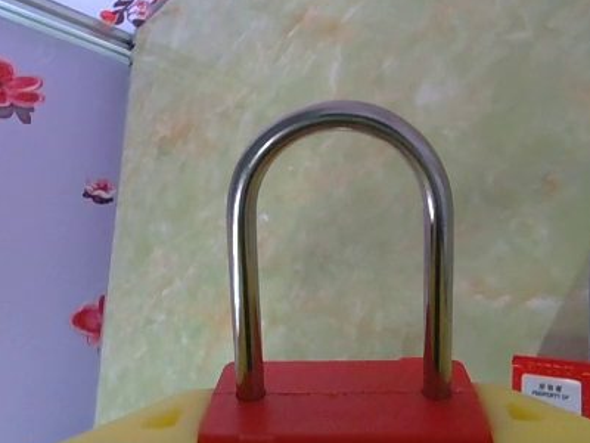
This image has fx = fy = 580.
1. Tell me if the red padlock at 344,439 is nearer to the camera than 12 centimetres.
yes
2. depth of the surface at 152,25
75.6 centimetres
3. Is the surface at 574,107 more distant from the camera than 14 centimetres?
yes
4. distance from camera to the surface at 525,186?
28.9 centimetres
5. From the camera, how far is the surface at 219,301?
49.7 centimetres
